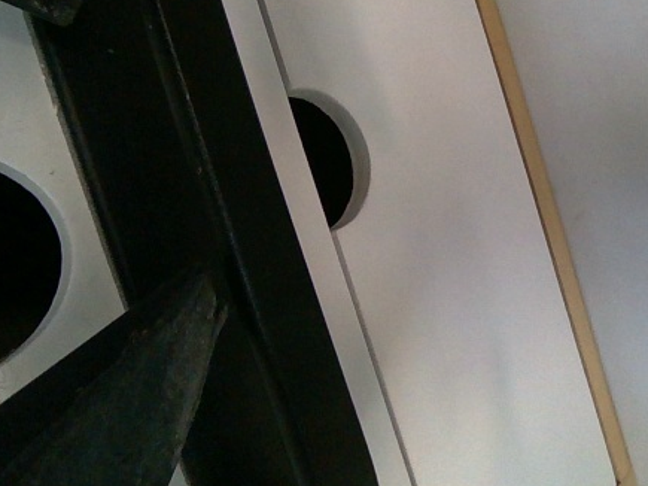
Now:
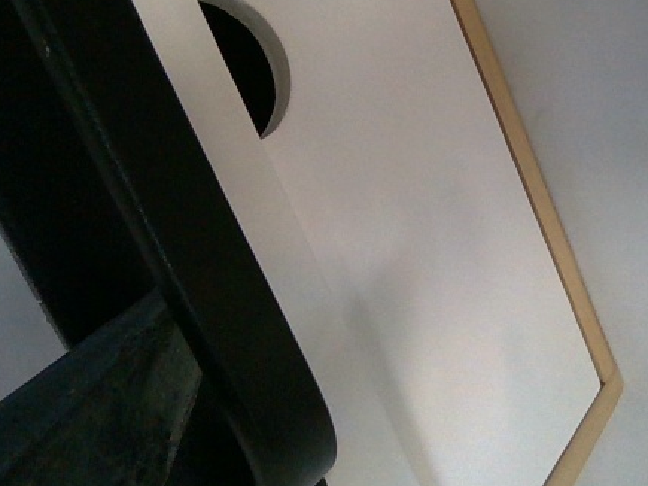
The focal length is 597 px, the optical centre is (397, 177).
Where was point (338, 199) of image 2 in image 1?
[398, 284]
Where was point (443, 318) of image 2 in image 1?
[477, 403]
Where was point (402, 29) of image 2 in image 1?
[464, 131]
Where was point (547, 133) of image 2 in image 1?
[584, 235]
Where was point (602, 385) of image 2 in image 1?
[618, 484]
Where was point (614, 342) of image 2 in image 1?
[631, 442]
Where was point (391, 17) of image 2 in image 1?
[455, 120]
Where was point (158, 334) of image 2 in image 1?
on the gripper
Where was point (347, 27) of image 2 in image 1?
[419, 128]
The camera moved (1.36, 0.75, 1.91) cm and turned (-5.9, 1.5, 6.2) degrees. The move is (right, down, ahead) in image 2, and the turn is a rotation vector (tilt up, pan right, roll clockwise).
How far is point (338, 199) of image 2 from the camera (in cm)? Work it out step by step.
Same point in image 1: (398, 284)
Lens distortion: small
With the camera's turn undone = (398, 284) rotated by (5.9, -1.5, -6.2) degrees = (391, 222)
Shift in x = 391 - 338 = 53 px
Pixels from centre = 391 - 397 = -6 px
Depth = (focal length * move right - pixels from centre * move ahead) / shift = (597 * 1.36 - (-6) * 1.91) / 53 = (811.92 - (-11.46)) / 53 = 823.38 / 53 = 15.5 cm
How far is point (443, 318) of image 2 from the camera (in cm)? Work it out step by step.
Same point in image 1: (477, 403)
Lens distortion: small
With the camera's turn undone = (477, 403) rotated by (5.9, -1.5, -6.2) degrees = (479, 326)
Shift in x = 479 - 443 = 36 px
Pixels from centre = 479 - 397 = 82 px
Depth = (focal length * move right - pixels from centre * move ahead) / shift = (597 * 1.36 - 82 * 1.91) / 36 = (811.92 - 156.62) / 36 = 655.3 / 36 = 18.2 cm
